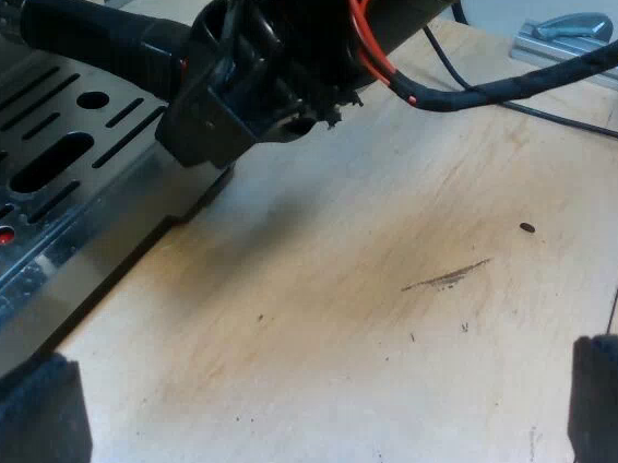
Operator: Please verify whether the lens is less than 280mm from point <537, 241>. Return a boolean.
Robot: false
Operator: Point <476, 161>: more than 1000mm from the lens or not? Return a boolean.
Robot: false
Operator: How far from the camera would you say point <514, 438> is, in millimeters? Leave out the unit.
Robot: 328
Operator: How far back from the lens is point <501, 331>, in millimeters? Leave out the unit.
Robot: 375
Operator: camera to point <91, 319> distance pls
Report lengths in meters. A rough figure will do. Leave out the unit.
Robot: 0.36
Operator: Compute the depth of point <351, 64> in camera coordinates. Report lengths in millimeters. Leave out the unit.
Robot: 244
